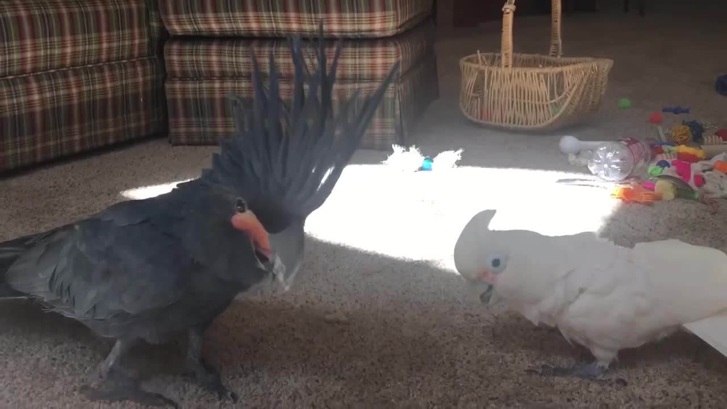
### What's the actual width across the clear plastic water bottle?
~6cm

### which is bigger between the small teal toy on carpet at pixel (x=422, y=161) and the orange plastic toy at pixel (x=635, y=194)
the small teal toy on carpet

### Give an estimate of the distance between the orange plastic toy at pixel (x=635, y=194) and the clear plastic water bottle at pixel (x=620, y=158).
~11cm

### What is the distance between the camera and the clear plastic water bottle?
~168cm

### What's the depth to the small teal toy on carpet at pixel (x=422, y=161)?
~180cm

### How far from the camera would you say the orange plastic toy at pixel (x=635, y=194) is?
~159cm

